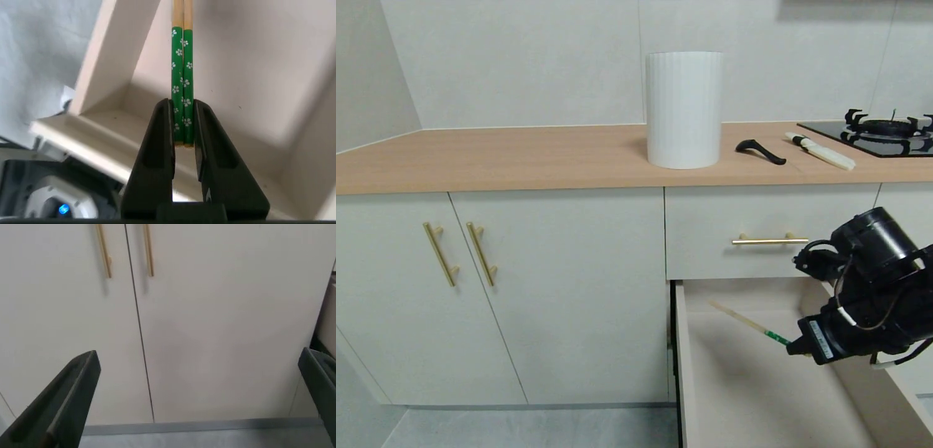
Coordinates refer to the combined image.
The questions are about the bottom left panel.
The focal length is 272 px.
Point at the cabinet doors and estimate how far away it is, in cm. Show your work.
Pixel: (206, 316)
Opposite edges: (140, 319), (315, 319)
Size in pixels = 315 − 140 = 175 px
Actual size ≈ 40.4 cm
Depth = focal length × actual size / size in pixels = 272 × 40.4 / 175 = 62.8 cm
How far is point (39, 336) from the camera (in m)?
0.633
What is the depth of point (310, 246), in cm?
52.7
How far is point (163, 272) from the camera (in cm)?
55.0
